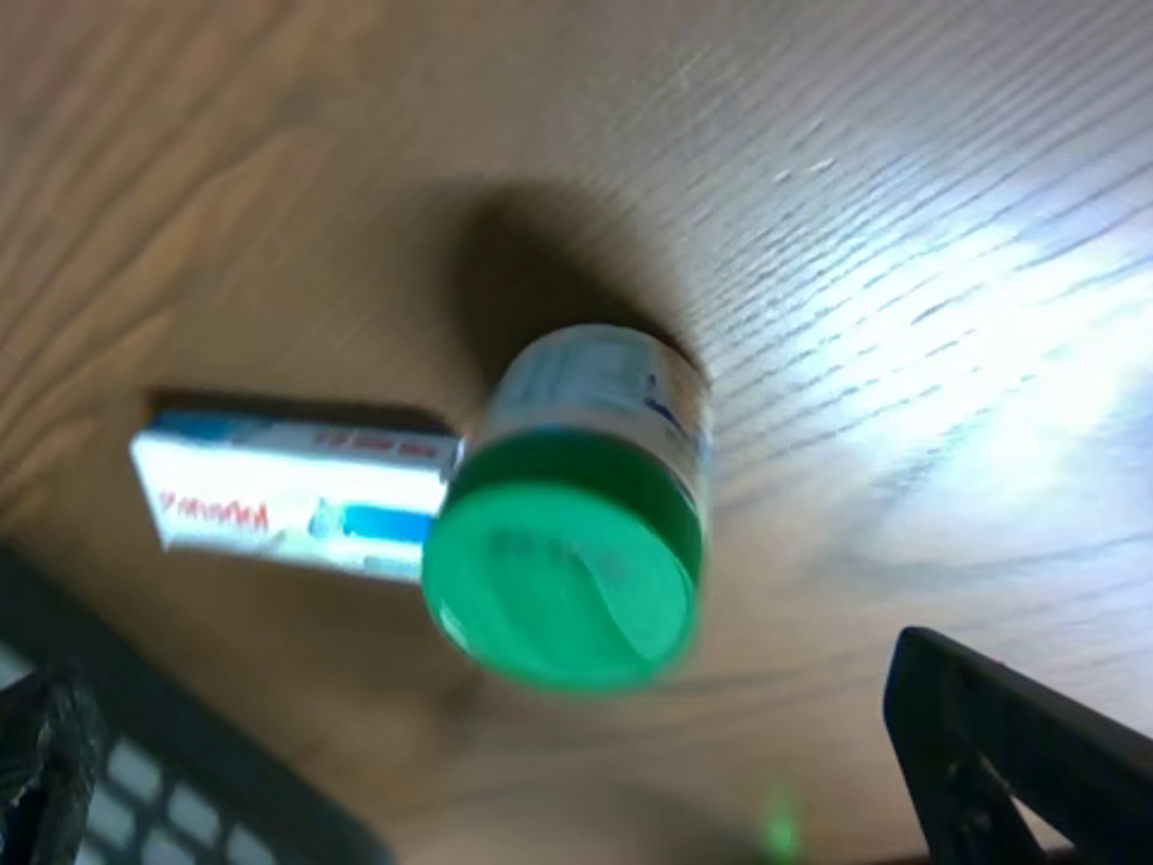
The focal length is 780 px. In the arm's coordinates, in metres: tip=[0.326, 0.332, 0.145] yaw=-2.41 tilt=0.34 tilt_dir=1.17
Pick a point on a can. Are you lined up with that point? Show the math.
Can: pixel (565, 549)
Spot straight below the gripper: (647, 264)
Error right in the image ≈ -0.002 m
Error up in the image ≈ -0.037 m
Image right, in the arm's axes = (cos(yaw), sin(yaw)) = (cos(-2.41), sin(-2.41)) = (-0.744, -0.668)
Image up, in the arm's axes = (-sin(yaw), cos(yaw)) = (0.668, -0.744)
Move = error right × image right + error up × image up = -0.002 × (-0.744, -0.668) + (-0.037) × (0.668, -0.744) = (-0.023, 0.029) m
New position = tip + move = (0.326, 0.332) + (-0.023, 0.029) = (0.303, 0.361) m
Distance to move = √((-0.023)² + 0.029²) = 0.037 m
Lined up (within 0.02 m)? 0.037 ≥ 0.02, so no
